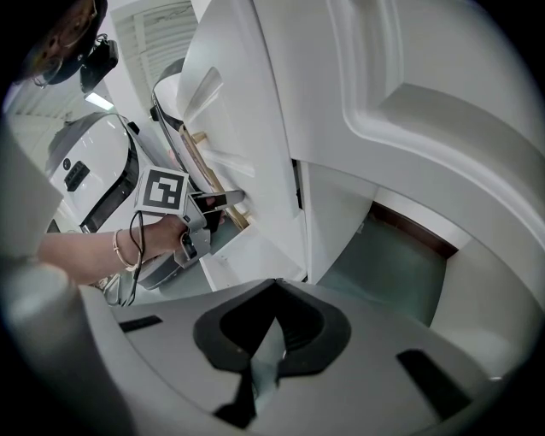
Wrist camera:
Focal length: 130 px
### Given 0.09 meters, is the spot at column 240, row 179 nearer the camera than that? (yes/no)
no

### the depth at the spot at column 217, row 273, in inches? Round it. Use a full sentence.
The camera is separated from the spot at column 217, row 273 by 17 inches.

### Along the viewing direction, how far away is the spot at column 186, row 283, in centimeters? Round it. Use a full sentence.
The spot at column 186, row 283 appears at a camera distance of 69 centimeters.

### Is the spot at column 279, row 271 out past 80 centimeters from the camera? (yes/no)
no

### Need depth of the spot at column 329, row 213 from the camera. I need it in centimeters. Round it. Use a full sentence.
The depth of the spot at column 329, row 213 is 21 centimeters.

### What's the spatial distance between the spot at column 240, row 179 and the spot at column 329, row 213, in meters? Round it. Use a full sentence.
distance from the spot at column 240, row 179 to the spot at column 329, row 213 is roughly 0.16 meters

